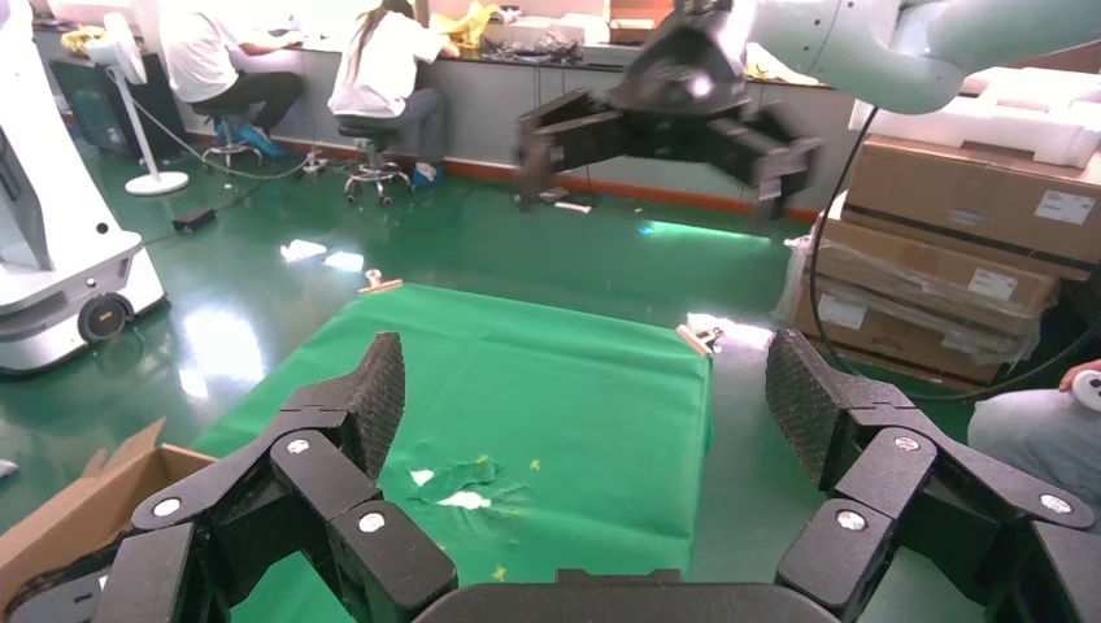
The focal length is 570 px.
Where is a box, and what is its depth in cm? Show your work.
Position in the image: (973, 200)
Opposite edges: (970, 254), (979, 148)
Size in pixels = sqrt((979 - 970)**2 + (254 - 148)**2) = 106 px
Real size ~ 28.6 cm
Depth = focal length * real size / size in pixels = 570 * 28.6 / 106 = 153.8 cm
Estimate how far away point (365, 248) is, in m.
2.832
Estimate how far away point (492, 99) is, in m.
3.352
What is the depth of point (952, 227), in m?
1.557
